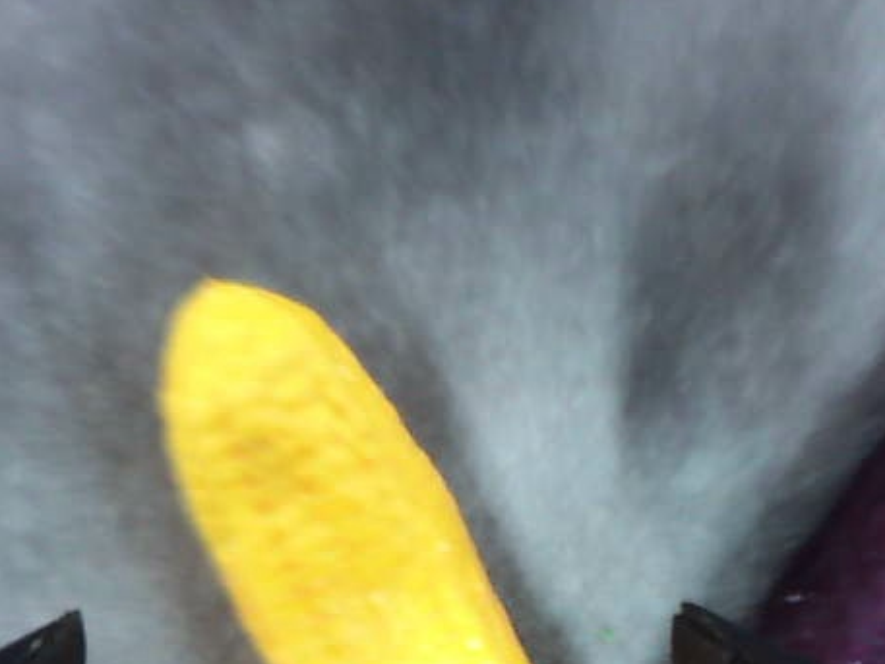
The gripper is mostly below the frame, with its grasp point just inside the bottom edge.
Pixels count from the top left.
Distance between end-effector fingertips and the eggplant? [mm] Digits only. 89
